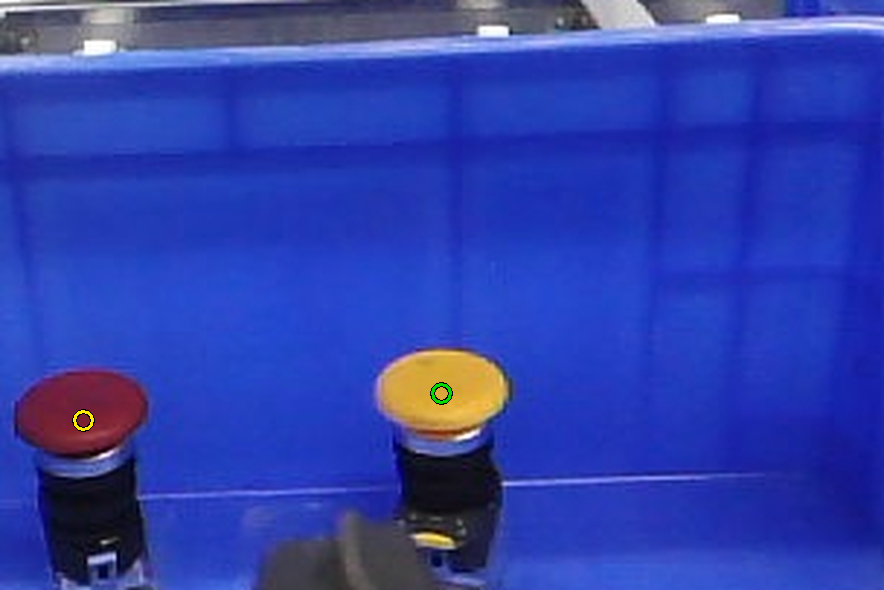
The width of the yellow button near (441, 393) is 3.8 cm.
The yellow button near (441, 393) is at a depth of 41.0 cm.
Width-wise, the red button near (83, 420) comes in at 3.8 cm.
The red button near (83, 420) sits 41.1 cm from the camera.
